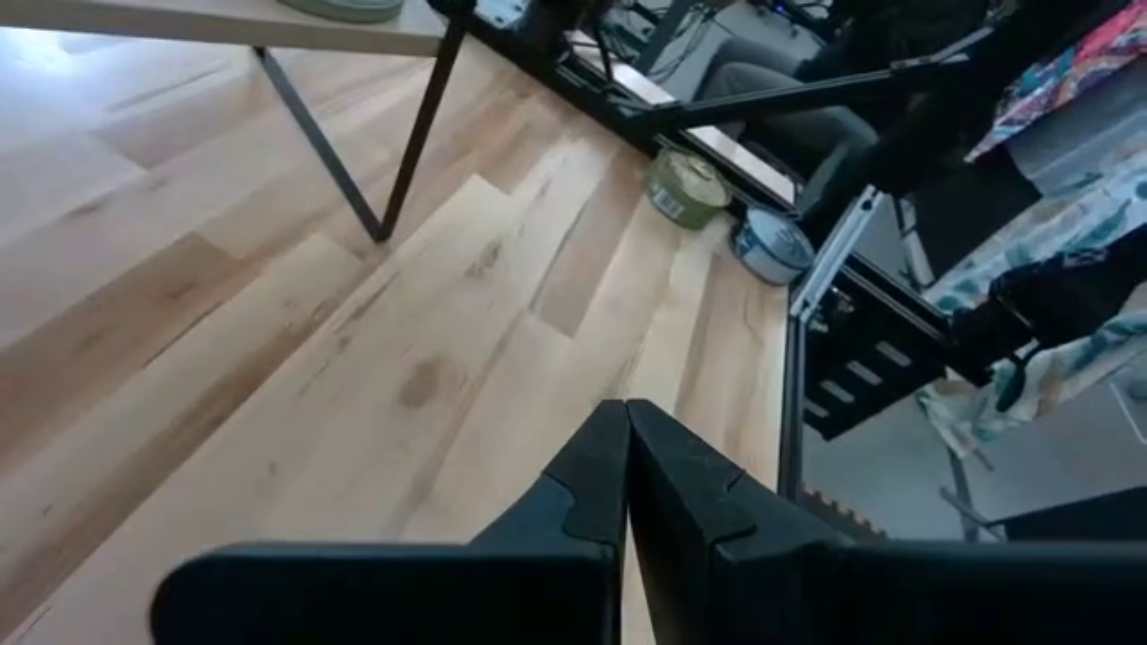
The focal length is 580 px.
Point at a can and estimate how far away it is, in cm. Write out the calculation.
Location: (775, 251)
Edges: (740, 226), (806, 269)
Size in the image = √((806 − 740)² + (269 − 226)²) = 79 px
True size ≈ 8.0 cm
Depth = focal length × true size ÷ size in the image = 580 × 8.0 ÷ 79 = 58.7 cm
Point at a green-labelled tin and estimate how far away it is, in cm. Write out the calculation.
Location: (687, 190)
Edges: (655, 157), (714, 215)
Size in the image = √((714 − 655)² + (215 − 157)²) = 83 px
True size ≈ 8.4 cm
Depth = focal length × true size ÷ size in the image = 580 × 8.4 ÷ 83 = 58.7 cm
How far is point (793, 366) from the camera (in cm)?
52.6
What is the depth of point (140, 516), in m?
0.233
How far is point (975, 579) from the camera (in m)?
0.035
